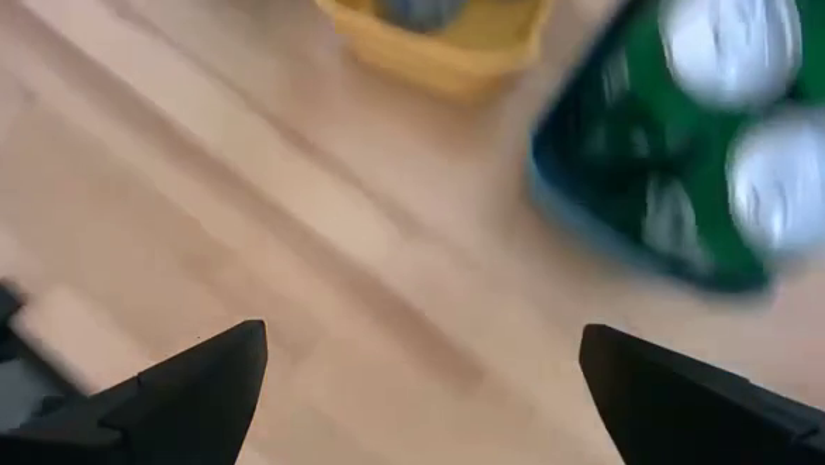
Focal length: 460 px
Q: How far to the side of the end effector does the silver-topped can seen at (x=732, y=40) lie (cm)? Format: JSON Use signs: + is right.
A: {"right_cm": 12.9}
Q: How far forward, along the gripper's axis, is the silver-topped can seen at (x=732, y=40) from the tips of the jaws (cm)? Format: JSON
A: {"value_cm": 10.3}
